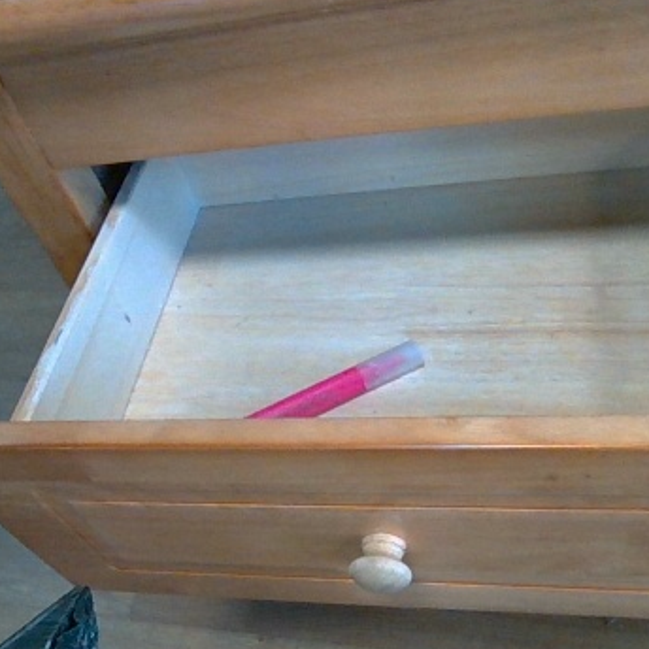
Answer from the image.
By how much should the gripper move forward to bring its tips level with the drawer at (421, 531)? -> approximately 0.163 metres
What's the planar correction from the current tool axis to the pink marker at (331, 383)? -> 0.007 metres left, then 0.110 metres down
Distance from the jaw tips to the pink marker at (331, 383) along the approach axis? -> approximately 0.293 metres
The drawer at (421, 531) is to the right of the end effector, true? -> yes
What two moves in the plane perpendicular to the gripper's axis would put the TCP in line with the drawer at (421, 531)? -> 0.029 metres right, then 0.111 metres down
